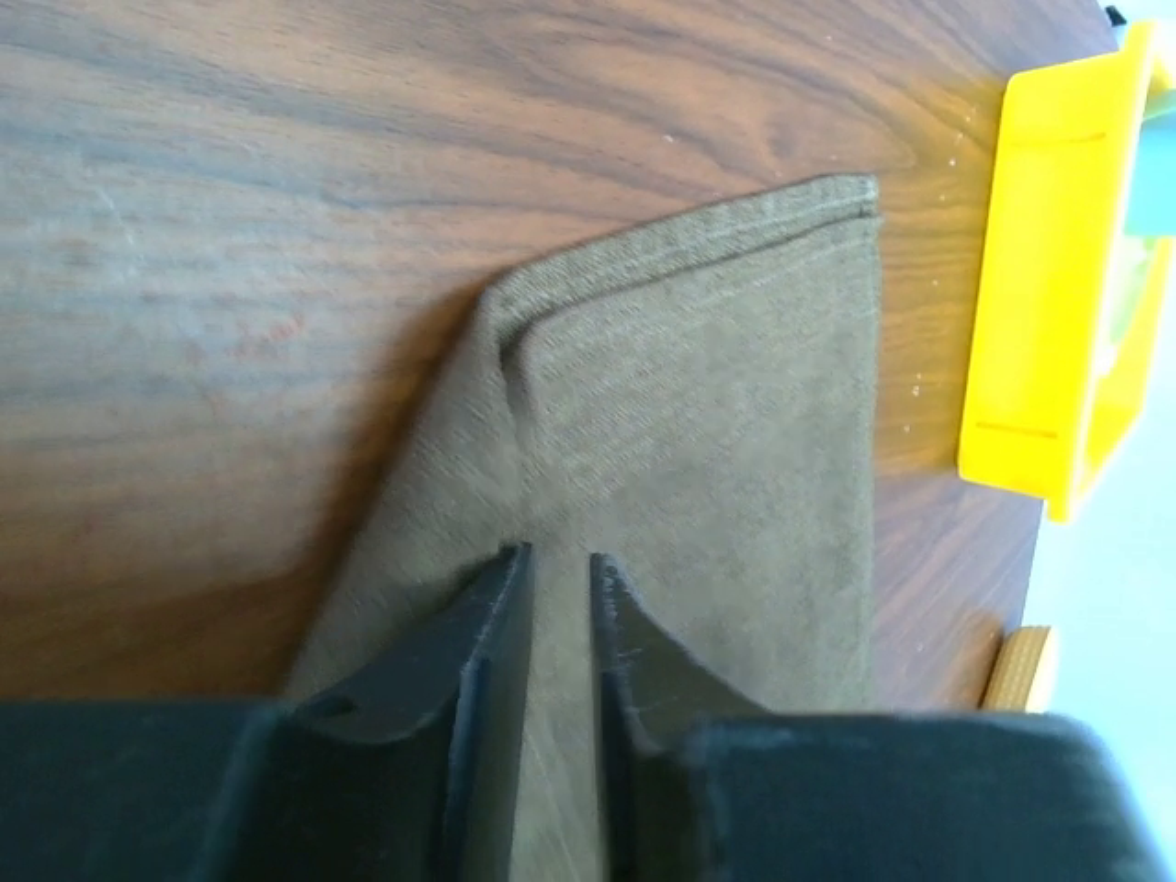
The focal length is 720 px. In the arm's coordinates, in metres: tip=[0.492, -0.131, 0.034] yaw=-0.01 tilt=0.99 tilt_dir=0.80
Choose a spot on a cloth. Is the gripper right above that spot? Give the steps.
Cloth: at (651, 399)
Going straight down, the gripper lands at: (509, 547)
Error right in the picture ≈ 0.047 m
Error up in the picture ≈ 0.029 m
Picture right, in the arm's axes = (cos(yaw), sin(yaw)) = (cos(-0.01), sin(-0.01)) = (1.000, -0.010)
Picture up, in the arm's axes = (-sin(yaw), cos(yaw)) = (0.010, 1.000)
Move = error right * picture right + error up * picture up = 0.047 * (1.000, -0.010) + 0.029 * (0.010, 1.000) = (0.047, 0.029) m
New position = tip + move = (0.492, -0.131) + (0.047, 0.029) = (0.539, -0.102) m
Distance to move = sqrt(0.047^2 + 0.029^2) = 0.055 m
Lined up (within 0.02 m)? 0.055 >= 0.02, so no
